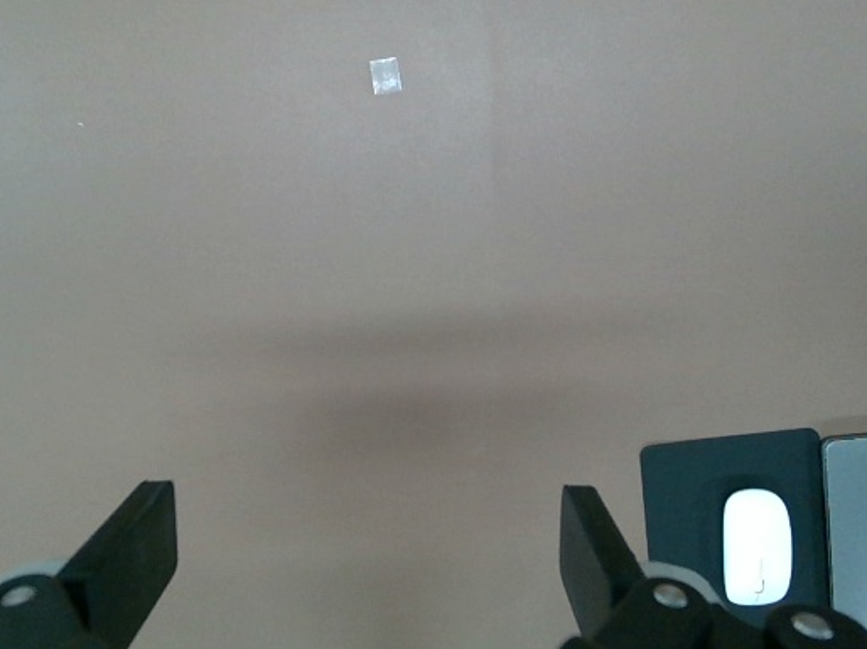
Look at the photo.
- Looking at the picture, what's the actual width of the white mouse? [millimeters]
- approx. 61 mm
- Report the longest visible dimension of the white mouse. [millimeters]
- approx. 110 mm
